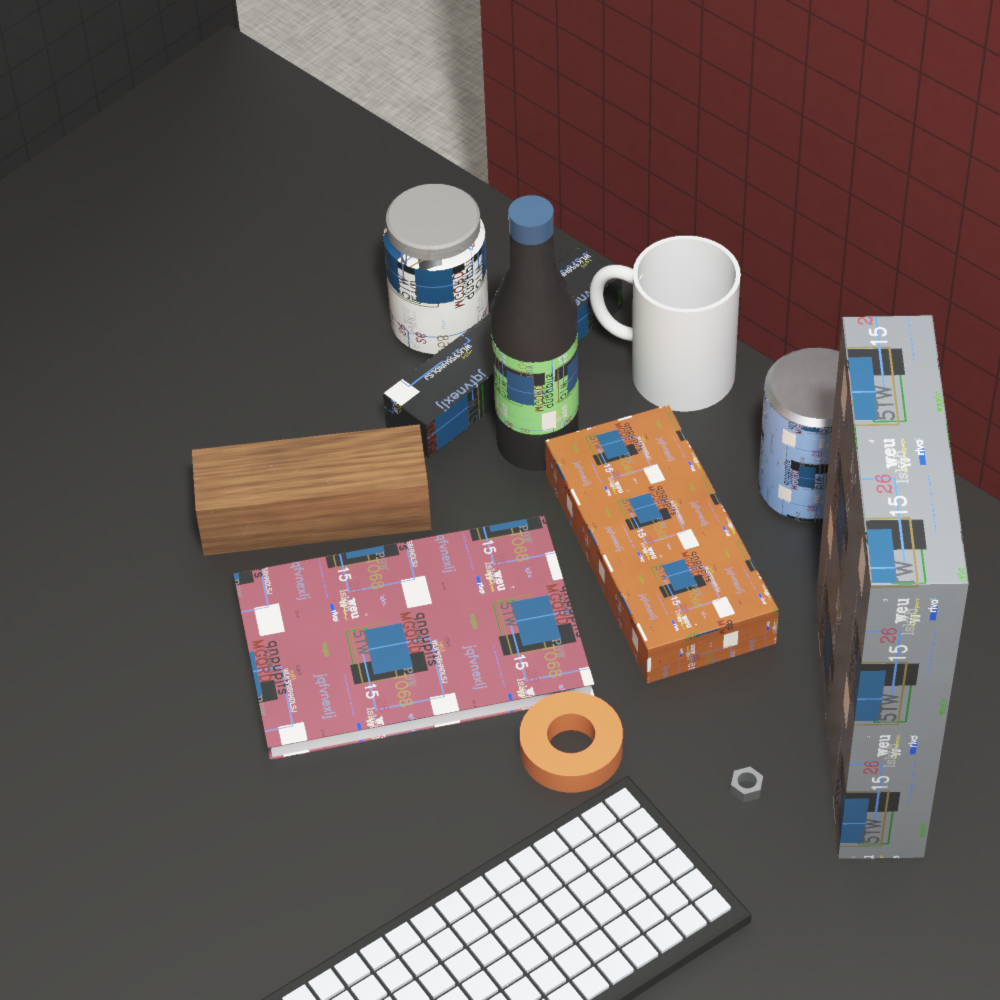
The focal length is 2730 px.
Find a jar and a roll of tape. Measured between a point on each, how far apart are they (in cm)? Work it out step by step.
Jar: pixel (435, 266), depth ~ 197.6 cm
Roll of tape: pixel (571, 765), depth ~ 178.6 cm
Difference in the image plane ~ 35.5 cm
Depth difference = 197.6 - 178.6 = 19.0 cm
Distance = sqrt(difference in the image plane**2 + depth difference**2) = sqrt(35.5**2 + 19.0**2) = 40.3 cm
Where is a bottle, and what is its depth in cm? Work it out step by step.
Location: (533, 341)
Opposite edges: (492, 333), (577, 332)
Apparent size = sqrt((577 - 492)**2 + (333 - 332)**2) = 85 px
Physical size ~ 5.9 cm
Depth = focal length * physical size / apparent size = 2730 * 5.9 / 85 = 189.5 cm
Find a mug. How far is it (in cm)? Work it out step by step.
Location: (674, 339)
Opposite edges: (647, 248), (719, 400)
Apparent size = sqrt((719 - 647)**2 + (400 - 248)**2) = 168 px
Physical size ~ 12.7 cm
Depth = focal length * physical size / apparent size = 2730 * 12.7 / 168 = 206.4 cm
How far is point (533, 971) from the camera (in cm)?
169.5
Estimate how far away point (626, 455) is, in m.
1.929
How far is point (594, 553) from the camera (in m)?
1.892
